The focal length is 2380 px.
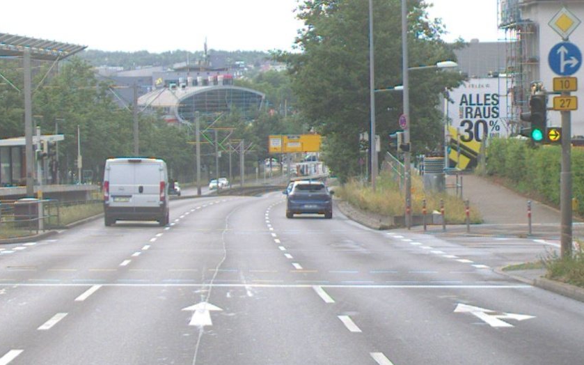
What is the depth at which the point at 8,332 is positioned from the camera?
22.8 meters

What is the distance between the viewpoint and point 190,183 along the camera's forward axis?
77514mm

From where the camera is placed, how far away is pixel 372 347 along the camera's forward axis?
21476 millimetres

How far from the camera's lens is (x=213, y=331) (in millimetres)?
23285

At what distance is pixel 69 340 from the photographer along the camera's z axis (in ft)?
72.1

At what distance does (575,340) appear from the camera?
73.8ft

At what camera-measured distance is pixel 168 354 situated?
20374 mm
